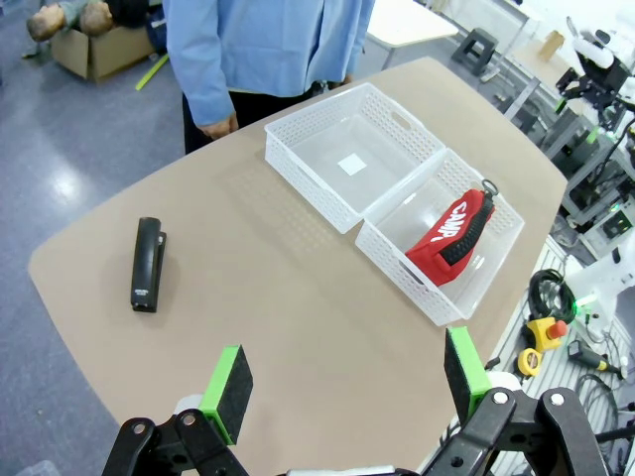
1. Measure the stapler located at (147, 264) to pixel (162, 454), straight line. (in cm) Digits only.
36.9
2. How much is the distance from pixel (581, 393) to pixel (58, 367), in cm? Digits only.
169.5
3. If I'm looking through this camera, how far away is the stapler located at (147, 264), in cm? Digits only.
41.3
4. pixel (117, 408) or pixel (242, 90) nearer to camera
pixel (117, 408)
